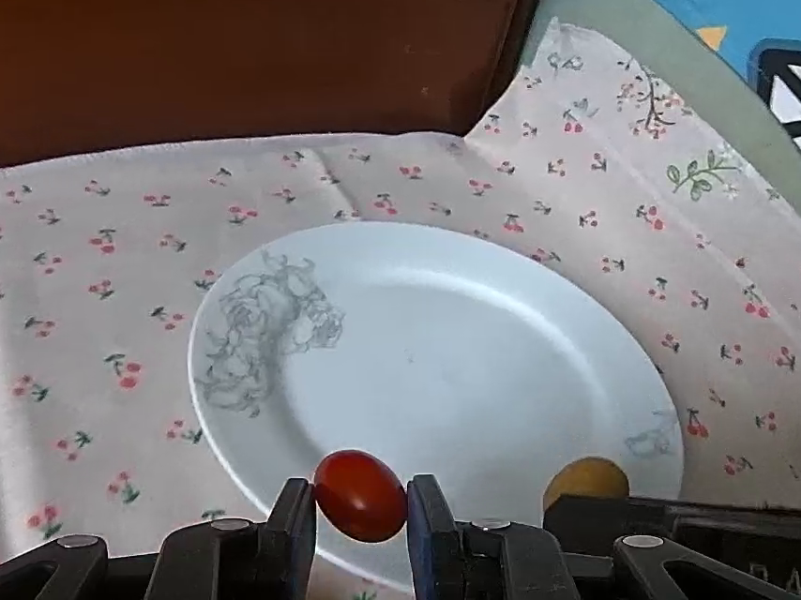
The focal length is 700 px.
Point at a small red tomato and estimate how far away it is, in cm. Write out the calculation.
Location: (357, 491)
Opposite edges: (333, 523), (388, 468)
Size in pixels = sqrt((388 - 333)^2 + (523 - 468)^2) = 78 px
Physical size: about 1.7 cm
Distance from the camera = focal length * physical size / size in pixels = 700 * 1.7 / 78 = 15.3 cm
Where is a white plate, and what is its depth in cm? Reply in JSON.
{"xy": [436, 352], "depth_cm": 30.3}
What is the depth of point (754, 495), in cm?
27.9
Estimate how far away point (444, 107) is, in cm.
44.7
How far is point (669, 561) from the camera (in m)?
0.088
